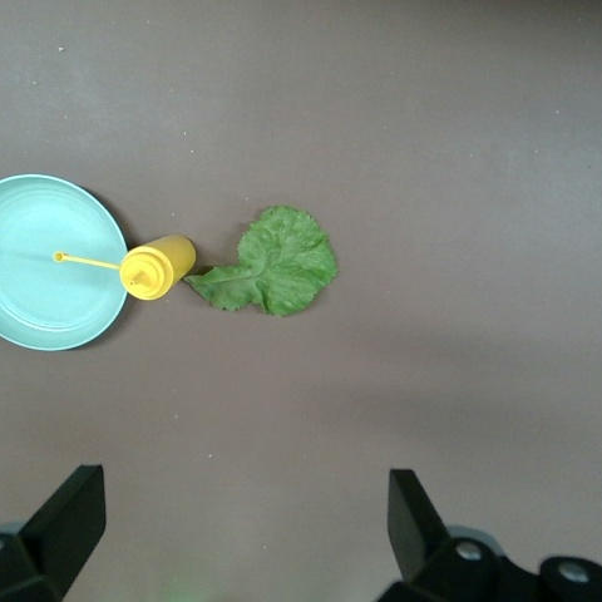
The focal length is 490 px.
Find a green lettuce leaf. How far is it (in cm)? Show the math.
Location: (286, 257)
Edge pixels: (226, 309), (321, 229)
Size in the image = √((321 - 226)² + (309 - 229)²) = 124 px
Actual size ≈ 14.2 cm
Depth = focal length · actual size / size in the image = 490 · 14.2 / 124 = 56.1 cm
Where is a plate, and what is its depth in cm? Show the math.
Location: (44, 304)
Edge pixels: (39, 174), (39, 349)
Size in the image = 349 - 174 = 175 px
Actual size ≈ 19.9 cm
Depth = focal length · actual size / size in the image = 490 · 19.9 / 175 = 55.7 cm
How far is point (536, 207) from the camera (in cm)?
54.7
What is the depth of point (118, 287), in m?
0.554
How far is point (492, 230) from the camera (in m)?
0.552
